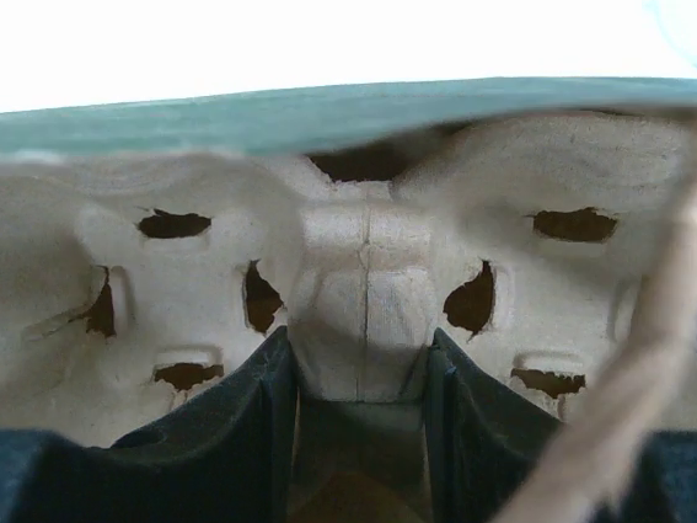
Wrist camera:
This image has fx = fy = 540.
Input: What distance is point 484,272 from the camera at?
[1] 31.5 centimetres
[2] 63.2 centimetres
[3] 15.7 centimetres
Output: 3
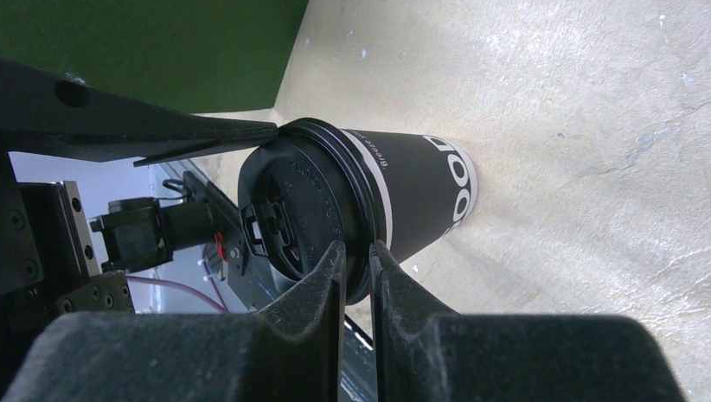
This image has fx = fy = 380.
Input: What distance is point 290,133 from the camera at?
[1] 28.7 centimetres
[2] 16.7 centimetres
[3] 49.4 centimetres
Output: 2
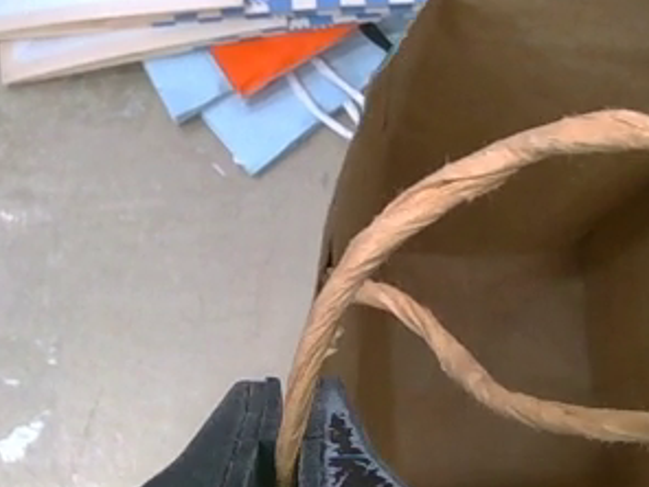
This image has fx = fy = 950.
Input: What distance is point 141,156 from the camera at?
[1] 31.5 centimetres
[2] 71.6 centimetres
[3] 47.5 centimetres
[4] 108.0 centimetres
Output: 3
